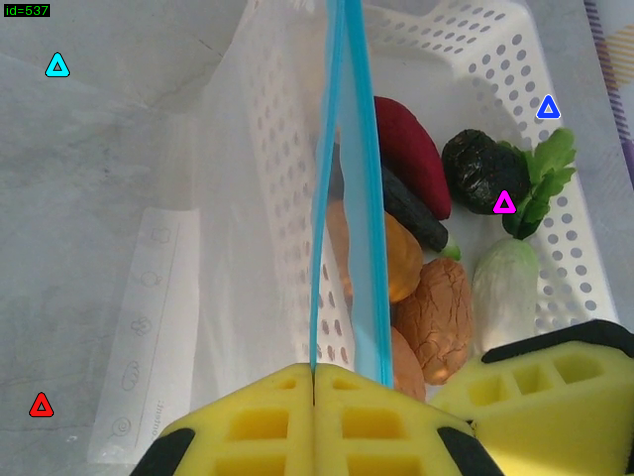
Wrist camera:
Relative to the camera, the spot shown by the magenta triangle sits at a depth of 0.33 metres.
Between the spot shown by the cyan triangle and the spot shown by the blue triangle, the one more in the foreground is the spot shown by the cyan triangle.
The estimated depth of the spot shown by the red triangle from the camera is 0.19 metres.
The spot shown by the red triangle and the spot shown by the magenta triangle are 0.35 metres apart.
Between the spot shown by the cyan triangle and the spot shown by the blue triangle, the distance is 0.37 metres.
